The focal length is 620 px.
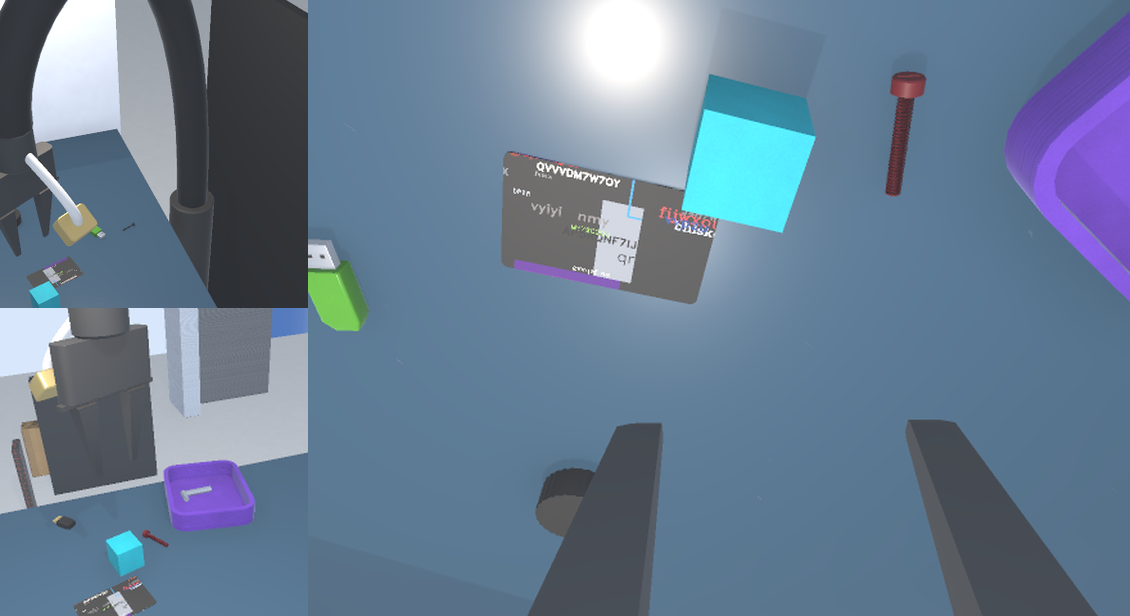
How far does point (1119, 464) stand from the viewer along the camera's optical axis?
336 mm

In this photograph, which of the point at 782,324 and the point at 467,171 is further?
the point at 782,324

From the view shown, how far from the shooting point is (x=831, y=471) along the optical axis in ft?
1.137

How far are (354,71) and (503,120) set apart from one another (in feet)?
0.171

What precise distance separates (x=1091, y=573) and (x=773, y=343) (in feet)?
0.948

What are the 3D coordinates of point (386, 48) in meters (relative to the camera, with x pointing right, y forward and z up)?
(-0.115, 0.214, 0.090)

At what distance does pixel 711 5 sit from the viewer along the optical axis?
203 mm

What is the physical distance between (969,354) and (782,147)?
156 millimetres

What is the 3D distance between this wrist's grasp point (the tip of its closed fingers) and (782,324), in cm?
17.1

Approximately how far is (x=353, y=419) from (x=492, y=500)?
91mm

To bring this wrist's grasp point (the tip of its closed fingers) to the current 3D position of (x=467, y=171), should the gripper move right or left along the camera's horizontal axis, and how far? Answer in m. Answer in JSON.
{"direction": "left", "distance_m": 0.111}

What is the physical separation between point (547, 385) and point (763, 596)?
0.233 meters

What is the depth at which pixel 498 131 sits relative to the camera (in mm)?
231

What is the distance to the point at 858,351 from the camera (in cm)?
29.2

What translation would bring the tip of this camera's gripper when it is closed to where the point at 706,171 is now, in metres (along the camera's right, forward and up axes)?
(-0.016, 0.086, 0.066)

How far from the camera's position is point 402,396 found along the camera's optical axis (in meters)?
0.319

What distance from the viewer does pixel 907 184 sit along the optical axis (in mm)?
240

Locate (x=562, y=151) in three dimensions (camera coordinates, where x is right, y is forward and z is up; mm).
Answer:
(-60, 236, 59)

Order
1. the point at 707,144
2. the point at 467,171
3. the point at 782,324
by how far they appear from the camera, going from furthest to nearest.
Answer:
the point at 782,324
the point at 467,171
the point at 707,144

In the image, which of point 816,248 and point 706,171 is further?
point 816,248

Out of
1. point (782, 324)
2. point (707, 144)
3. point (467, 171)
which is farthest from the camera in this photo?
point (782, 324)

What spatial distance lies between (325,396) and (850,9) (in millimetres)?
310

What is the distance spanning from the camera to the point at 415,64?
0.217m

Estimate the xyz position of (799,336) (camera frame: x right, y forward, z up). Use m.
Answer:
(0.037, 0.287, -0.013)

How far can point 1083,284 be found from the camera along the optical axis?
0.266 metres
